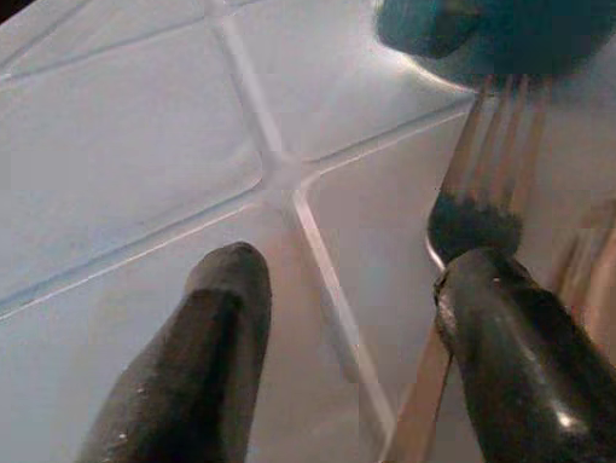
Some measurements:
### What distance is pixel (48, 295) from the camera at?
0.121 m

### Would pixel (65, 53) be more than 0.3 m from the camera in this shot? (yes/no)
no

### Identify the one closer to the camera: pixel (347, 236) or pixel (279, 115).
pixel (347, 236)

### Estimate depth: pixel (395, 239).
0.119 m

